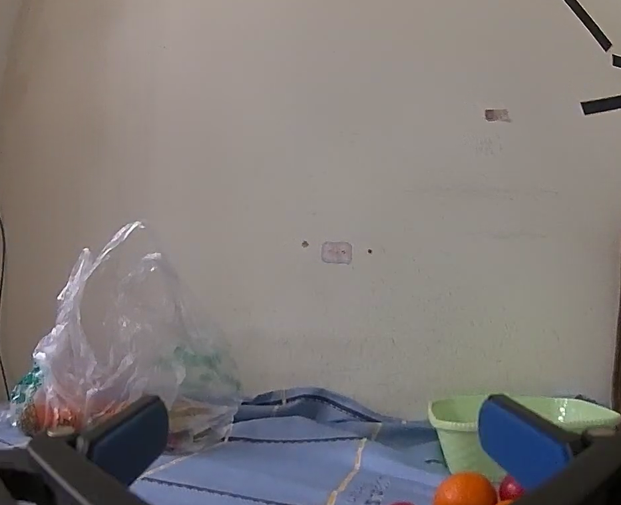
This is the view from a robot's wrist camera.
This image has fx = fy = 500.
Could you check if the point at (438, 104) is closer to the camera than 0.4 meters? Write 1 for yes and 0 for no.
0
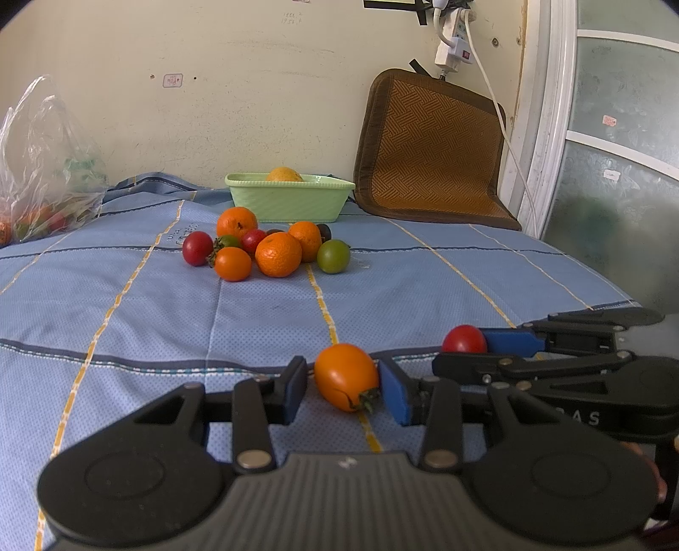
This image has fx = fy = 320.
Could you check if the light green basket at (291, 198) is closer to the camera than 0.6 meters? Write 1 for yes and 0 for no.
1
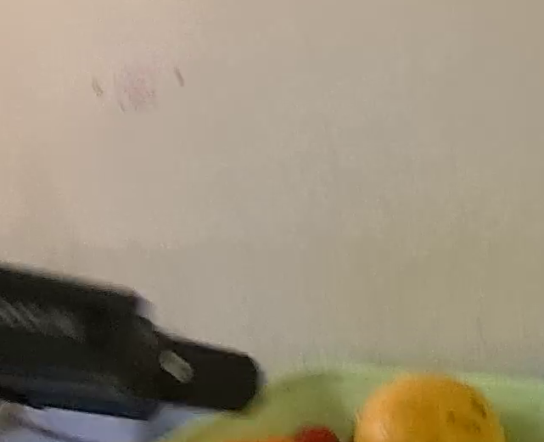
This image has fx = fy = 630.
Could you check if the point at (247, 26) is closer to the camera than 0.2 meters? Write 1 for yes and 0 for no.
0
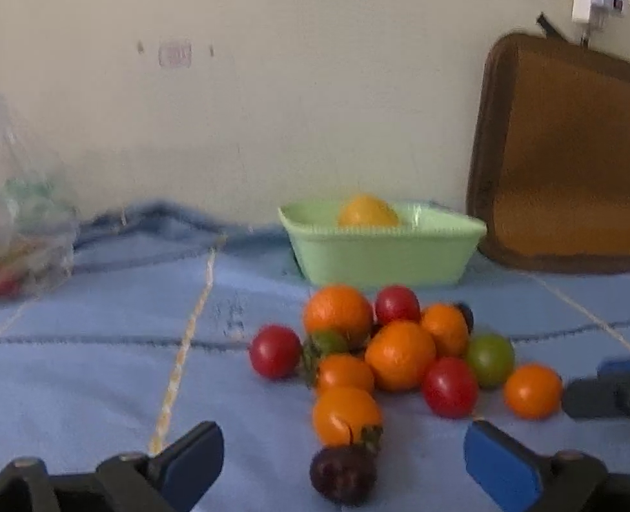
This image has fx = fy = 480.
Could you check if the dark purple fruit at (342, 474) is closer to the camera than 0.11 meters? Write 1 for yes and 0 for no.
0
